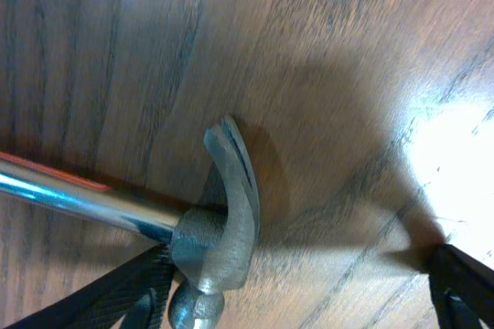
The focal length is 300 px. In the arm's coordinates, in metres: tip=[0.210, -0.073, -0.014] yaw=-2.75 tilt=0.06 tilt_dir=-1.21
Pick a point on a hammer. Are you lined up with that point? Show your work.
Hammer: at (209, 238)
Going straight down, the gripper lands at: (286, 266)
Gap right in the picture ≈ -0.019 m
Gap up in the picture ≈ 0.021 m
Picture right, in the arm's axes = (cos(yaw), sin(yaw)) = (cos(-2.75), sin(-2.75)) = (-0.924, -0.382)
Picture up, in the arm's axes = (-sin(yaw), cos(yaw)) = (0.382, -0.924)
Move = gap right * picture right + gap up * picture up = -0.019 * (-0.924, -0.382) + 0.021 * (0.382, -0.924) = (0.026, -0.012) m
Goal = tip + move = (0.210, -0.073) + (0.026, -0.012) = (0.236, -0.085) m
Length of the move = sqrt(0.026^2 + (-0.012)^2) = 0.029 m
Lined up (within 0.02 m)? 0.029 >= 0.02, so no
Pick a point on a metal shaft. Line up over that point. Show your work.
Metal shaft: at (32, 182)
Going straight down, the gripper lands at: (286, 266)
Gap right in the picture ≈ -0.067 m
Gap up in the picture ≈ 0.034 m
Picture right, in the arm's axes = (cos(yaw), sin(yaw)) = (cos(-2.75), sin(-2.75)) = (-0.924, -0.382)
Picture up, in the arm's axes = (-sin(yaw), cos(yaw)) = (0.382, -0.924)
Move = gap right * picture right + gap up * picture up = -0.067 * (-0.924, -0.382) + 0.034 * (0.382, -0.924) = (0.075, -0.006) m
Goal = tip + move = (0.210, -0.073) + (0.075, -0.006) = (0.285, -0.079) m
Length of the move = sqrt(0.075^2 + (-0.006)^2) = 0.075 m
Lined up already (within 0.02 m)? 0.075 >= 0.02, so no
